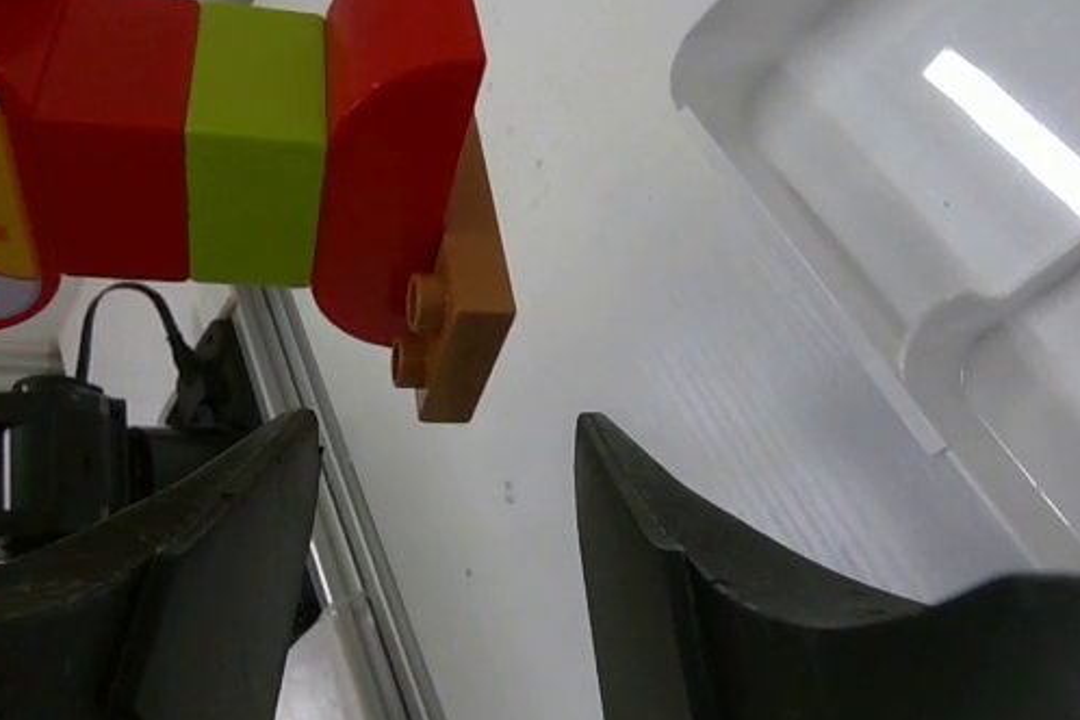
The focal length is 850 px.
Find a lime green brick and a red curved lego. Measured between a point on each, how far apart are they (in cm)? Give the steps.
Lime green brick: pixel (256, 107), depth ≈ 11.8 cm
Red curved lego: pixel (406, 59), depth ≈ 11.1 cm
Gap across the image ≈ 2.2 cm
Depth gap = 11.8 − 11.1 = 0.7 cm
Total distance = √(gap across the image² + depth gap²) = √(2.2² + 0.7²) = 2.3 cm
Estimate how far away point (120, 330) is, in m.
0.655
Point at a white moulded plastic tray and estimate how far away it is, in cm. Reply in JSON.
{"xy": [922, 74], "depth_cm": 23.3}
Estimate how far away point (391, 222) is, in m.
0.129
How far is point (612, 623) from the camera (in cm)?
10.8
